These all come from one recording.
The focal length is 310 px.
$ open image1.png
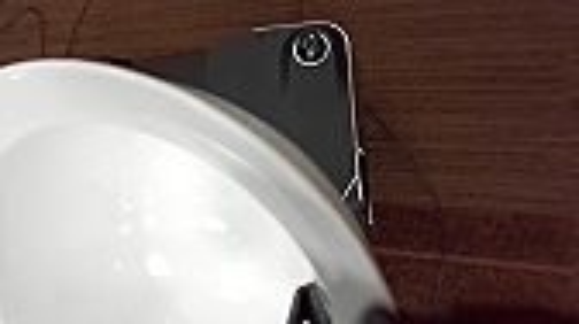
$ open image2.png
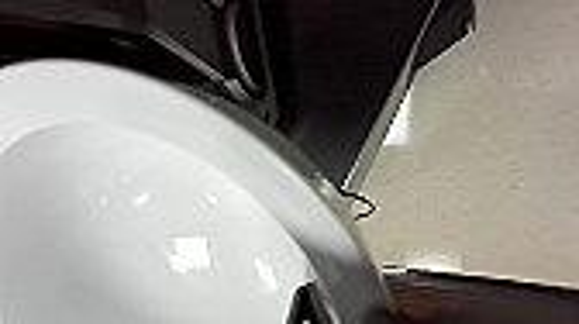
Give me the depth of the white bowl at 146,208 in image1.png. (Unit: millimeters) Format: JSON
{"result_mm": 151}
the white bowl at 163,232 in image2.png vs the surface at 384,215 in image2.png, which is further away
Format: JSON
{"result": "surface at 384,215 in image2.png"}
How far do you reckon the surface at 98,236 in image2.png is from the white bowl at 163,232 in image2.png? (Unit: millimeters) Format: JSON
{"result_mm": 32}
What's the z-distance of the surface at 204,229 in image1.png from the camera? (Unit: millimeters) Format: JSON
{"result_mm": 152}
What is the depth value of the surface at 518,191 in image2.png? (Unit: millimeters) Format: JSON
{"result_mm": 638}
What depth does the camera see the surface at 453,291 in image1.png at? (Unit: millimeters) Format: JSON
{"result_mm": 679}
